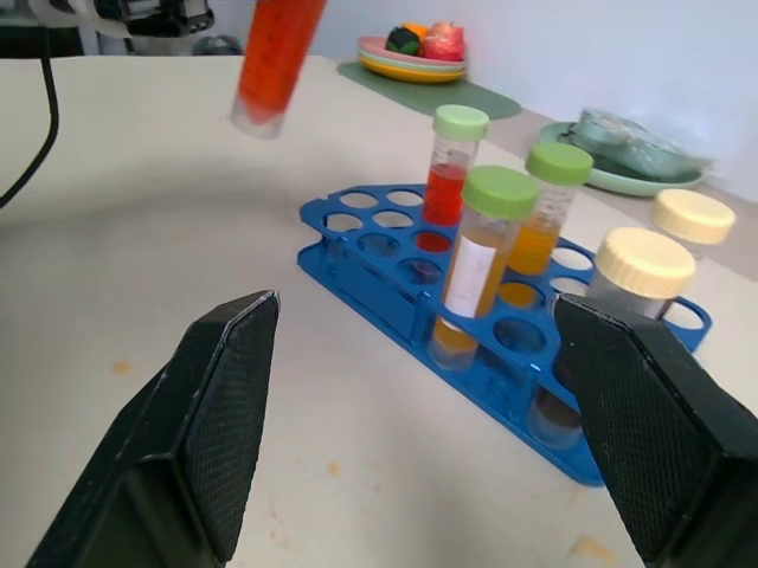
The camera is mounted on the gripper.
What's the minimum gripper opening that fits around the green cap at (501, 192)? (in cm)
about 3.3cm
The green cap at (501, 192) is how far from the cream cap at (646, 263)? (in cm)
about 6.8cm
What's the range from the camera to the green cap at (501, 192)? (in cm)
about 21.6cm
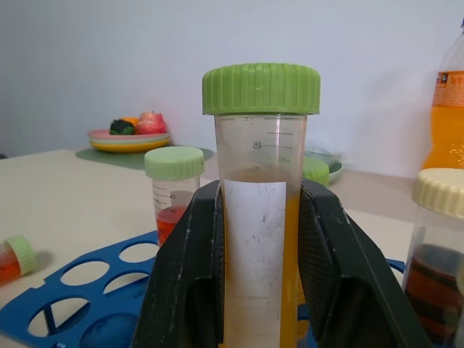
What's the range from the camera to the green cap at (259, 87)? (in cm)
about 7.1cm
